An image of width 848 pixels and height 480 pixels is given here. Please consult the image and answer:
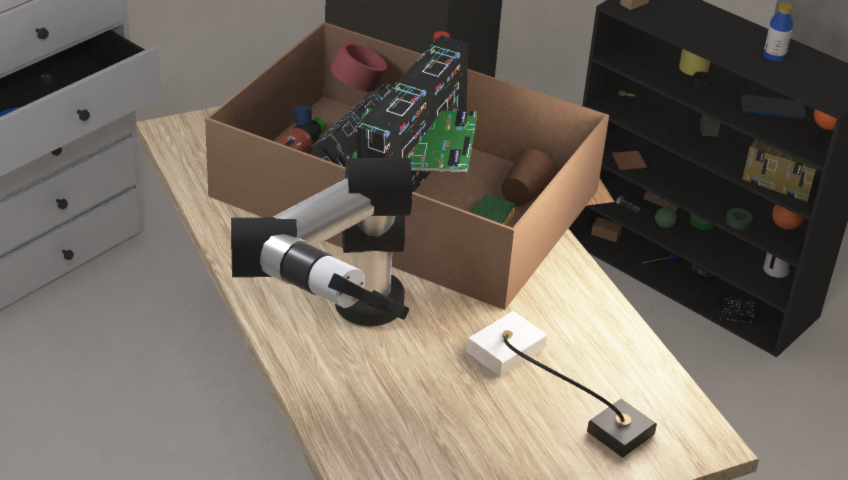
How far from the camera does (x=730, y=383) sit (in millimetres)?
3793

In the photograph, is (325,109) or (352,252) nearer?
(352,252)

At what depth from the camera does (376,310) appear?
97.26 inches

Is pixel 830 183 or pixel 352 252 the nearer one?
pixel 352 252

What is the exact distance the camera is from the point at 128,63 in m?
3.603

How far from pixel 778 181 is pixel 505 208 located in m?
1.190

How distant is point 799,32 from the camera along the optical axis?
172.36 inches

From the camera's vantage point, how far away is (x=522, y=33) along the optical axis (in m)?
5.100

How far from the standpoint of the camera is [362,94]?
9.740 ft

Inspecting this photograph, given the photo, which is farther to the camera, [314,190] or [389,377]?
[314,190]

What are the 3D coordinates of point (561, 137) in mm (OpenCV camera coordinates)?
(254, -190, 2791)

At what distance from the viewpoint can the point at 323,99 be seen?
3.013 meters

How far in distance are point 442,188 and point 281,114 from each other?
0.350 m

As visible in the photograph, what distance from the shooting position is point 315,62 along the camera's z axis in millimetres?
2941

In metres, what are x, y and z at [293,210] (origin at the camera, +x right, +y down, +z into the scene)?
(-0.194, -0.044, 2.242)

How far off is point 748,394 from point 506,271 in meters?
1.478

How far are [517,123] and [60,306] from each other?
62.33 inches
